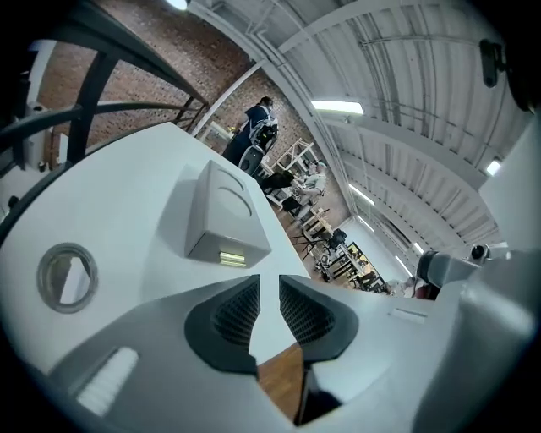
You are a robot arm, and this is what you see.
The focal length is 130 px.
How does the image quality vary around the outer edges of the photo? The corners are dark and the view is strongly curved, as with a fisheye lens.
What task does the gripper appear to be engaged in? The open gripper appears to be positioned near a white box on a table, possibly to pick it up or manipulate it.
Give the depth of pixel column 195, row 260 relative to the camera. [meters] 0.16 m
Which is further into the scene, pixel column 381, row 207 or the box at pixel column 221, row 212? pixel column 381, row 207
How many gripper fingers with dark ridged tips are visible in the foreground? Two
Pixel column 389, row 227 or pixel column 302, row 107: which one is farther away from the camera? pixel column 389, row 227
